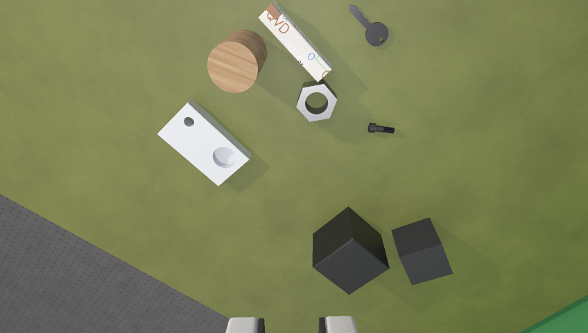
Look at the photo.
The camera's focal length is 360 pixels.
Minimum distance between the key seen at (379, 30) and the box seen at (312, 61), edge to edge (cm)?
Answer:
About 4 cm.
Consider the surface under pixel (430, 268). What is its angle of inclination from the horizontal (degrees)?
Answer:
About 0°.
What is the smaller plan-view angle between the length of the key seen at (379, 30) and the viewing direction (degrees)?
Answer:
About 43°.
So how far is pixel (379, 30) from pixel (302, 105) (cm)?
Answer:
About 9 cm.
